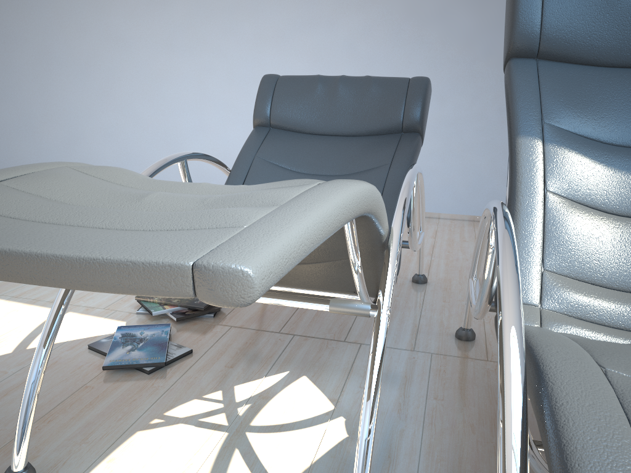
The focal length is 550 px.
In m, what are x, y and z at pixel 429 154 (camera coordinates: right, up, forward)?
(0.83, 0.60, 4.00)

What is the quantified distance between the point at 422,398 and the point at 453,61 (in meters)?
2.85

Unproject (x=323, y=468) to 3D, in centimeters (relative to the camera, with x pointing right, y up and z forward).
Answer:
(2, -55, 130)

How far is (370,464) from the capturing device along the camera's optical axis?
1.04 metres

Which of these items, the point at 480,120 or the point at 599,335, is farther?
the point at 480,120

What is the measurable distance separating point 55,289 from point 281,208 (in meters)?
2.03

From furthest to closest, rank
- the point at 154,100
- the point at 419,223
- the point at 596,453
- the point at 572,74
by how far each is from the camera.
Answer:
the point at 154,100
the point at 419,223
the point at 572,74
the point at 596,453

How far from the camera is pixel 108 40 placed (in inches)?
174

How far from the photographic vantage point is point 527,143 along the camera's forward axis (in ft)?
4.52

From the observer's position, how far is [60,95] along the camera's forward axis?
15.3 ft

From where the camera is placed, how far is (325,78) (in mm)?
2340

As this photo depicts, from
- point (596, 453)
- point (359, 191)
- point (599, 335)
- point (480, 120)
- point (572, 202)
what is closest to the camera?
point (596, 453)

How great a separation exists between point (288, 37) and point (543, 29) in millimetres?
2848

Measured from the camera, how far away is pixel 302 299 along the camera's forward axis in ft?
3.92

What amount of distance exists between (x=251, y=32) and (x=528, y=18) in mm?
2994

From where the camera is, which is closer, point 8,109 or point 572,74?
point 572,74

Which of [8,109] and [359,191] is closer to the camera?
[359,191]

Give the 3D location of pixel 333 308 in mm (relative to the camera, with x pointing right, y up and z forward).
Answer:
(38, -154, 1174)

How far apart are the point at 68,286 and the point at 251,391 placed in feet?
3.58

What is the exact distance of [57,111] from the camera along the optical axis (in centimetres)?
470

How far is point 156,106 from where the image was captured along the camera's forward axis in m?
4.46

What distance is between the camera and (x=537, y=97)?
1447 mm

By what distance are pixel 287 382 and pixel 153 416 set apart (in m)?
0.41
